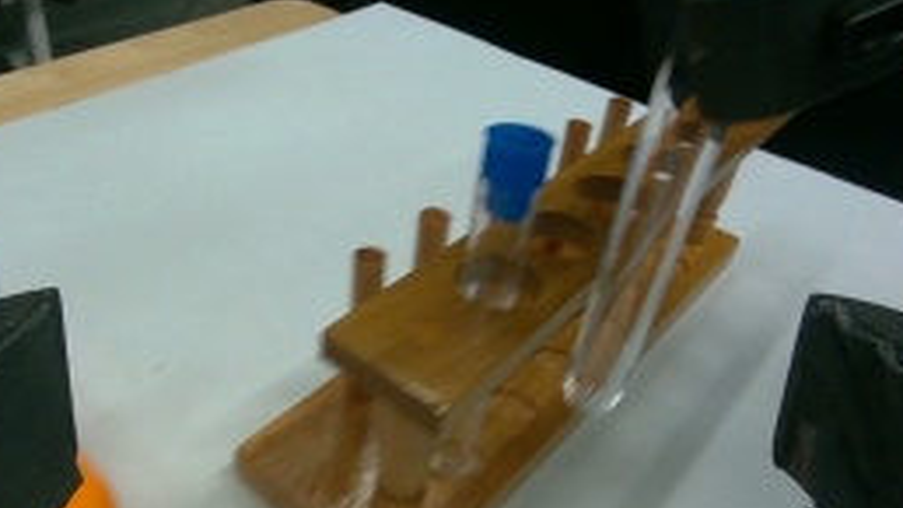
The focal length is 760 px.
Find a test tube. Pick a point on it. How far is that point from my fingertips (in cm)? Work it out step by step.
Where the fingertips would meet: at (418, 345), depth ≈ 11.4 cm
Test tube: at (519, 145), depth ≈ 17.3 cm
Ahead = object depth - fingertip depth = 17.3 - 11.4 = 5.9 cm
Right of the fingertips ≈ 2.8 cm
Down from the fingertips ≈ -4.2 cm
Distance = √(ahead² + right² + down²) = √(5.9² + 2.8² + (-4.2)²) = 7.8 cm
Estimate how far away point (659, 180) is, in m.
0.136
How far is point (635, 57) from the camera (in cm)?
97.9
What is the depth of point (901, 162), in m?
0.728
